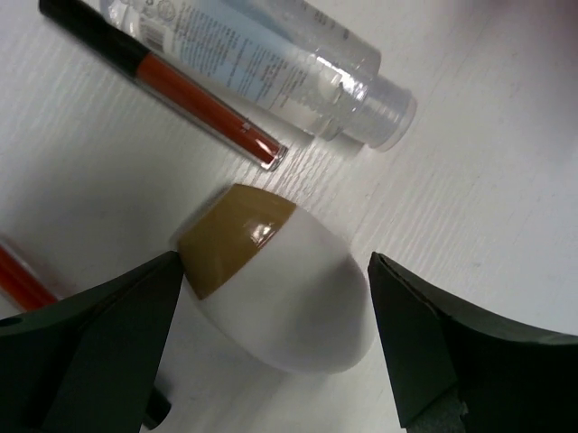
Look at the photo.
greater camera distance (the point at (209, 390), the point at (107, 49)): point at (209, 390)
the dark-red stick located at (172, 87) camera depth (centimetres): 13.7
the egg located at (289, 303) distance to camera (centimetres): 14.5
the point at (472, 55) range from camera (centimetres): 17.6
